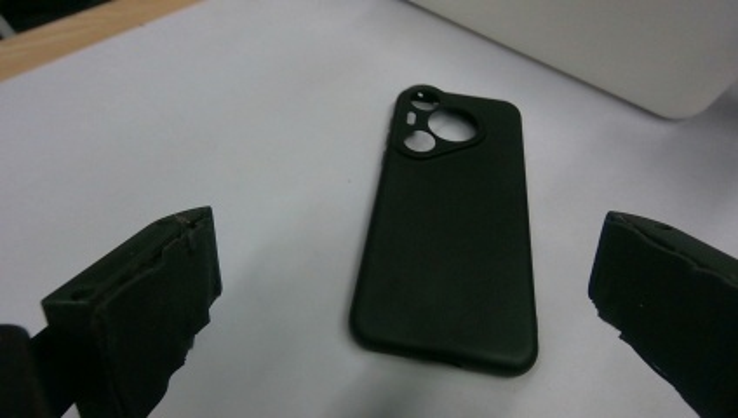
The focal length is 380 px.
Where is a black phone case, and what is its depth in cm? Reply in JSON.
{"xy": [444, 303], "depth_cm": 15.9}
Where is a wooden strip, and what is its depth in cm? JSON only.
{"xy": [70, 33], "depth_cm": 31.9}
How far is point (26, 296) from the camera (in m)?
0.17
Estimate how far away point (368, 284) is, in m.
0.16
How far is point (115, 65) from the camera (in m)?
0.26
